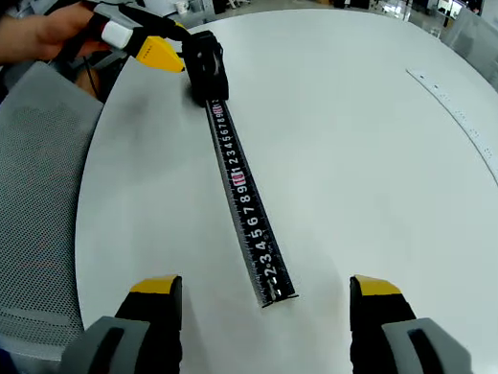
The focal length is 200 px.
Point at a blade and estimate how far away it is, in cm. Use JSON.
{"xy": [244, 208], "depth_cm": 15.7}
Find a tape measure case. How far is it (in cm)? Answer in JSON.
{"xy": [206, 62], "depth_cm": 19.9}
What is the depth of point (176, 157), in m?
0.203
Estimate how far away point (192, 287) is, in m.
0.141
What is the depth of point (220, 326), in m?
0.125
